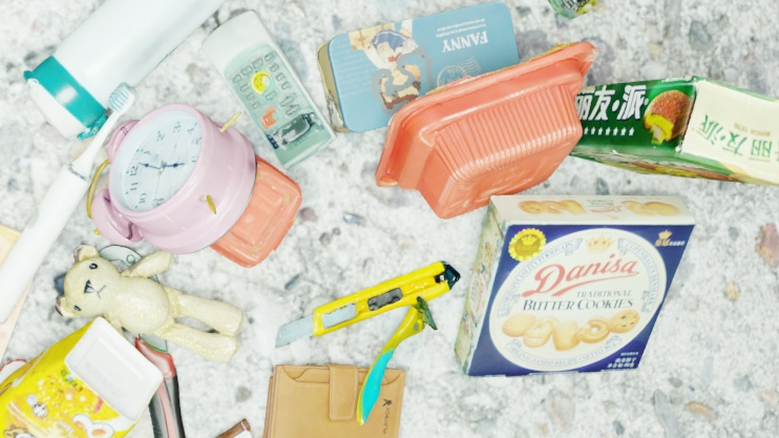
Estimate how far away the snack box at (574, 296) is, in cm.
88.7
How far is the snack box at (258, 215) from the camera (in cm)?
82.7
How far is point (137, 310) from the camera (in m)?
0.78
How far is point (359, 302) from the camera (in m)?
0.89
